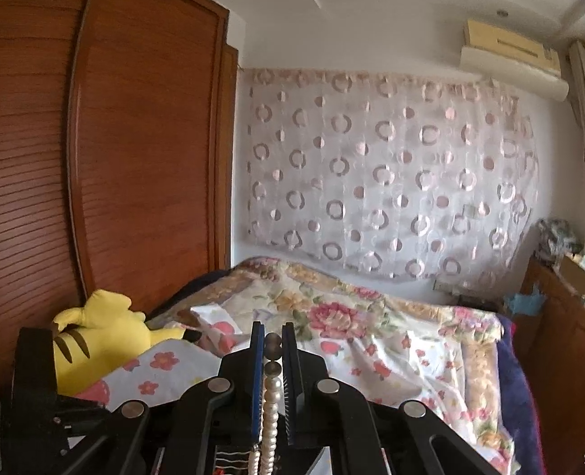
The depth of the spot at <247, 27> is 6 ft.
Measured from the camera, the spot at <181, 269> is 4 ft away.
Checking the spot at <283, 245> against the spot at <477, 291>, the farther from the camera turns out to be the spot at <283, 245>.
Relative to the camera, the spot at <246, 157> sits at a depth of 7 ft.
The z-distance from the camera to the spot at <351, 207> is 7 ft.
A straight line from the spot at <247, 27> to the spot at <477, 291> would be 9 ft long.
